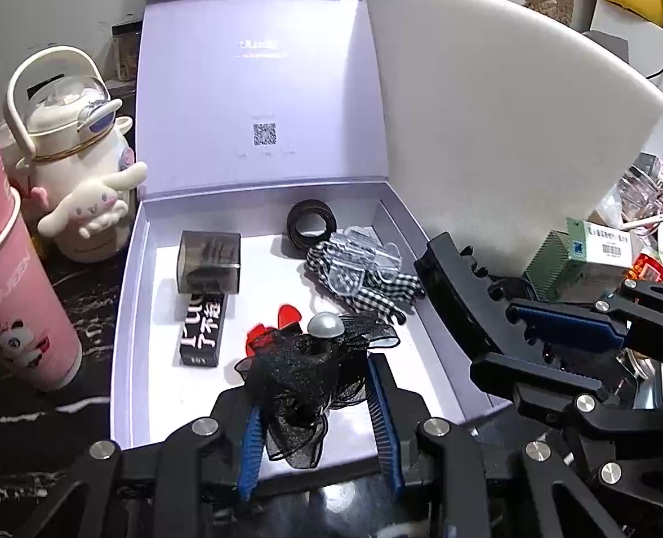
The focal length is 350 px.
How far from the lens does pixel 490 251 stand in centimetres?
31.3

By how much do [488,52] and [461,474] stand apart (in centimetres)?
28.3

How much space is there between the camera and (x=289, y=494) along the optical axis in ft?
0.576

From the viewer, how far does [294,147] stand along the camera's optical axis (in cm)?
28.4

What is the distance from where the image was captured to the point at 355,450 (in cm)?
20.0

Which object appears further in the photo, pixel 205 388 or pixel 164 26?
pixel 164 26

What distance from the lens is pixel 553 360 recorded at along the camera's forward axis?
126 mm

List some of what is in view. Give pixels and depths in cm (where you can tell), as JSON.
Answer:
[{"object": "black ring", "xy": [311, 222]}, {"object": "white Cinnamoroll bottle", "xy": [82, 161], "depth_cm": 20.0}, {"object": "open lavender gift box", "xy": [125, 318], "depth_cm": 18.7}, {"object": "smoky case", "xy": [210, 263], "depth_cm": 22.4}, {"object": "black lettered box", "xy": [203, 332], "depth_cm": 22.1}, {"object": "pearl", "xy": [326, 324], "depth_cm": 10.5}]

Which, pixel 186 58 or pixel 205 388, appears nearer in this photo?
pixel 205 388

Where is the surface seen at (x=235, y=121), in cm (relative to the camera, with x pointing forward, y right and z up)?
(26.6, -8.0, 12.5)

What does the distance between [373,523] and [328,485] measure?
3.8 centimetres

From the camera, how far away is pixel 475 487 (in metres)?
0.057

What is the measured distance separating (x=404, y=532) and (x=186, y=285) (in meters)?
0.220

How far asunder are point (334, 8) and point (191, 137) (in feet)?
0.639

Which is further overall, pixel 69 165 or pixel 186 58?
pixel 186 58

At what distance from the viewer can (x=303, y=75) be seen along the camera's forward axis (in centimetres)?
27.6

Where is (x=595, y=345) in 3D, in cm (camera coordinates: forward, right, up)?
(11.6, 11.6, -3.3)

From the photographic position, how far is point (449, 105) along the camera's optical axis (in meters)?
0.264
